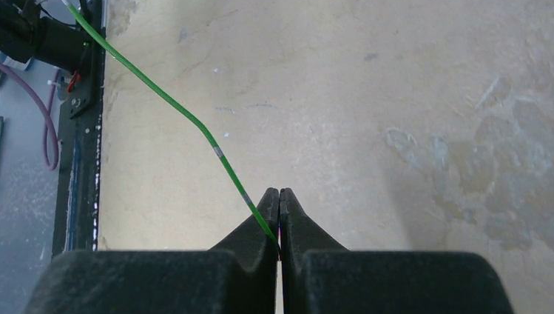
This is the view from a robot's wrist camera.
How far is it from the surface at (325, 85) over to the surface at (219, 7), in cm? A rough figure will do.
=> ~17 centimeters
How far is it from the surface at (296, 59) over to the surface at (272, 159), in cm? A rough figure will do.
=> ~8 centimeters
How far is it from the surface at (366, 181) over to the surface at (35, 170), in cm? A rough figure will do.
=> ~59 centimeters
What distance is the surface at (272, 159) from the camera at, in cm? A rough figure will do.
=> ~25 centimeters
